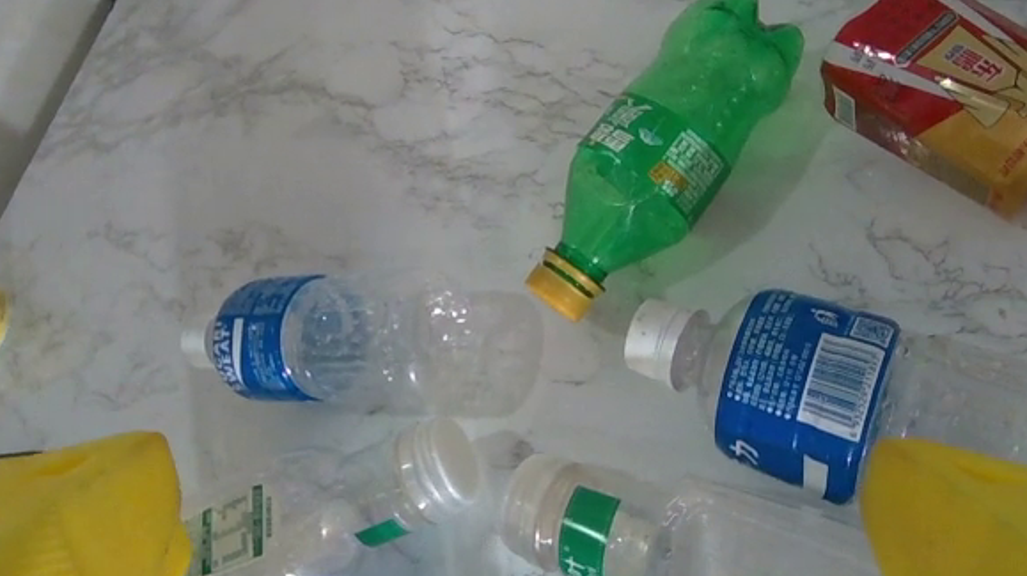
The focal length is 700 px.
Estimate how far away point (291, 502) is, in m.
0.30
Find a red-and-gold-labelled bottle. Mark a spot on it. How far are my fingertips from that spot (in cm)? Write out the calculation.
Where the fingertips would meet: at (520, 473), depth ≈ 9.3 cm
Red-and-gold-labelled bottle: at (960, 93), depth ≈ 24.4 cm
Ahead = object depth - fingertip depth = 24.4 - 9.3 = 15.1 cm
Right of the fingertips ≈ 15.6 cm
Down from the fingertips ≈ -7.5 cm
Distance = √(ahead² + right² + down²) = √(15.1² + 15.6² + (-7.5)²) = 23.0 cm
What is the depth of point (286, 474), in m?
0.33
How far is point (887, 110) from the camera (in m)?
0.27
